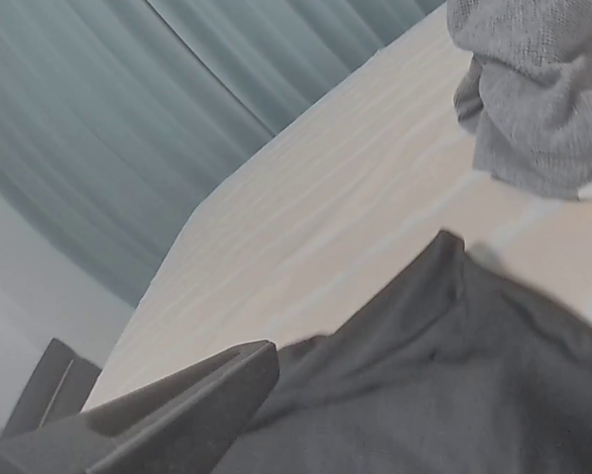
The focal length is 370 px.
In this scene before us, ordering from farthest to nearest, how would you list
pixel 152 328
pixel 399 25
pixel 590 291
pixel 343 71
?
pixel 343 71, pixel 399 25, pixel 152 328, pixel 590 291

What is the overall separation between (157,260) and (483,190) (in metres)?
2.192

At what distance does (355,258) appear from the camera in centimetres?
31.8

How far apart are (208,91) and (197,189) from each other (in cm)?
49.3

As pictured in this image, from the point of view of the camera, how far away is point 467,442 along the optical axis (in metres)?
0.142

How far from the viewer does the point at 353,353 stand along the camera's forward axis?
207 millimetres

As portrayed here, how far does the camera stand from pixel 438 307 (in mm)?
180

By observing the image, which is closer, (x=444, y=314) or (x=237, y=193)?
(x=444, y=314)

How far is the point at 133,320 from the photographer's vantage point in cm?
100.7

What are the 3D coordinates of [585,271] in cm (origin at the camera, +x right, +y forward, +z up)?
(13.1, 13.8, -2.2)

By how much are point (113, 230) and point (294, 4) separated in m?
1.573

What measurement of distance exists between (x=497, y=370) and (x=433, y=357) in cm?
3.4

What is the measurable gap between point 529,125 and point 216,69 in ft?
4.818

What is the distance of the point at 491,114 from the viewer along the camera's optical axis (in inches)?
7.28

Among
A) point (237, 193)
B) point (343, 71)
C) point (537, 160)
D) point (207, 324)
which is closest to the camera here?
point (537, 160)

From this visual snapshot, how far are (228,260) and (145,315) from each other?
1.321 feet

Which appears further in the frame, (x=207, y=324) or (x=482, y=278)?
(x=207, y=324)

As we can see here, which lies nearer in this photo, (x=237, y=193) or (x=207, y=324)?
(x=207, y=324)

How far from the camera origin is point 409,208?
297mm

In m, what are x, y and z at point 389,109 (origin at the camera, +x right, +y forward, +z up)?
(0.131, 0.513, 0.186)

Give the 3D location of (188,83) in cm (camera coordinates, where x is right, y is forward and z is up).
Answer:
(-46.9, 148.5, 59.7)

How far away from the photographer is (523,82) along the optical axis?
165 millimetres

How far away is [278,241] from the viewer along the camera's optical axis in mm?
495
